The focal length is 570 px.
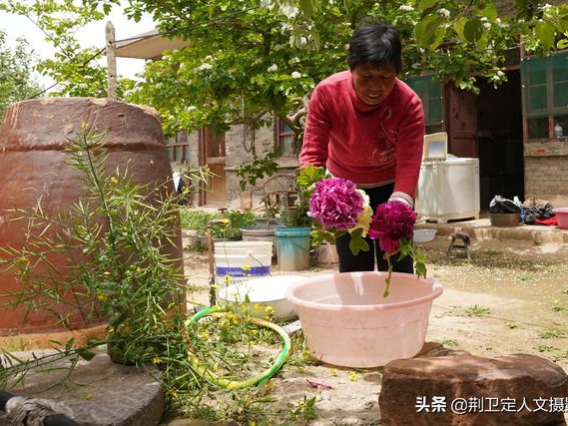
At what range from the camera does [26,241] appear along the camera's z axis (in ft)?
8.06

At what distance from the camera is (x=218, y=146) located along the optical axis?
1490cm

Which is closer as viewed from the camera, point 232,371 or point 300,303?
point 232,371

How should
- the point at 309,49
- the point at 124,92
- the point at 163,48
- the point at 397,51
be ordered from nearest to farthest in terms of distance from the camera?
the point at 397,51
the point at 309,49
the point at 124,92
the point at 163,48

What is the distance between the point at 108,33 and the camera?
753 cm

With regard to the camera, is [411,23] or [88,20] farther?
[88,20]

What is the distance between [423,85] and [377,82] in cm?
780

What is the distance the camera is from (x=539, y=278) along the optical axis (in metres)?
5.39

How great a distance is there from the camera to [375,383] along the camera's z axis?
2.50 metres

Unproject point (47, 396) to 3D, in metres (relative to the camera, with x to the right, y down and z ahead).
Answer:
(-0.76, 0.59, 1.81)

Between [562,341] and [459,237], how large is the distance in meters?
3.47

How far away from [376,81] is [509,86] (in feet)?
32.2

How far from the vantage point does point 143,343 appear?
80.6 inches

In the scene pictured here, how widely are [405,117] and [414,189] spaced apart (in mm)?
338

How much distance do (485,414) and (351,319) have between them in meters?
0.78

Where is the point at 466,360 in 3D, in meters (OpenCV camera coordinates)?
(0.63, 0.51, 1.96)

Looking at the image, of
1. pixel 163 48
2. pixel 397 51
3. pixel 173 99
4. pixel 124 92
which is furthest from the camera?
pixel 163 48

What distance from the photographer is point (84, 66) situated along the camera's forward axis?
8428mm

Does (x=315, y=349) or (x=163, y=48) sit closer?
(x=315, y=349)

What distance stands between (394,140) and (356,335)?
938 mm

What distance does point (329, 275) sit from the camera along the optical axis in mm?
2950

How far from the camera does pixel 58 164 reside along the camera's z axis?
8.28ft

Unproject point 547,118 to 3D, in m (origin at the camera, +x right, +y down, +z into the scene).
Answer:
(3.92, -1.41, 8.51)
